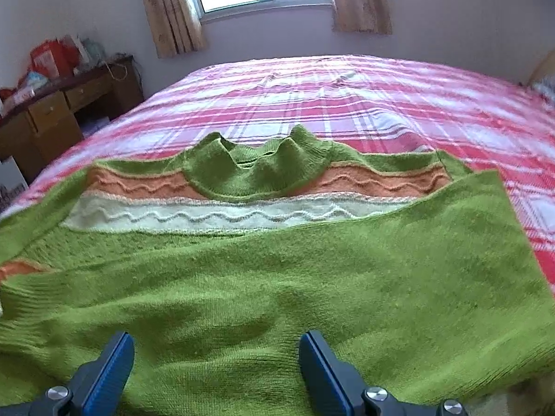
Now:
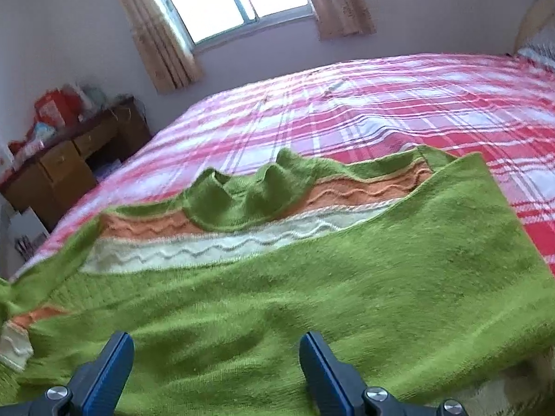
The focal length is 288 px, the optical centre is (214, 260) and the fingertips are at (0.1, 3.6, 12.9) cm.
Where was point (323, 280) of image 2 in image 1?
[340, 269]
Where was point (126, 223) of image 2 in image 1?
[118, 179]
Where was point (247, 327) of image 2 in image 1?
[257, 310]
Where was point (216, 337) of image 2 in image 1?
[222, 317]
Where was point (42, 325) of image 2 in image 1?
[14, 283]
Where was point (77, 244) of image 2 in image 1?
[61, 195]
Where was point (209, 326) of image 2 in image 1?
[214, 304]
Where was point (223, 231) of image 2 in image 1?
[226, 200]
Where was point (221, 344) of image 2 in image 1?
[227, 327]
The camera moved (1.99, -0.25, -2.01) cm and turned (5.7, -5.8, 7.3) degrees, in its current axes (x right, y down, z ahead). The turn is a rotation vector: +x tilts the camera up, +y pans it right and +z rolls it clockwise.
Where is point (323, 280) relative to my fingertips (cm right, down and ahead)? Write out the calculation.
Match in image 1: (340, 269)
Lens distortion: small
Corrected for the turn = (340, 269) rotated by (-5.7, 5.8, -7.3) degrees = (379, 280)
Shift in x = 379 - 323 = 56 px
Pixels from centre = 379 - 214 = 165 px
Depth = (focal length × move right - pixels from centre × move ahead) / shift = (288 × 1.99 - 165 × (-2.01)) / 56 = (573.12 - (-331.65)) / 56 = 904.77 / 56 = 16.2 cm
Right of the camera ≈ 6.5 cm
Down from the camera ≈ 1.2 cm
Offset = (right, down, depth) - fingertips = (6.5, 1.2, 16.2) - (0.1, 3.6, 12.9) = (6.4, -2.4, 3.3) cm
Between the fingers? no
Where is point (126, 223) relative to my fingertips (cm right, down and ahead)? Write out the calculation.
Match in image 1: (118, 179)
Lens distortion: too large to triangulate
Estimated depth ≈ 30.6 cm
Right of the camera ≈ -9.7 cm
Down from the camera ≈ -4.0 cm
Offset = (right, down, depth) - fingertips = (-9.7, -4.0, 30.6) - (0.1, 3.6, 12.9) = (-9.8, -7.6, 17.7) cm
Between the fingers? no
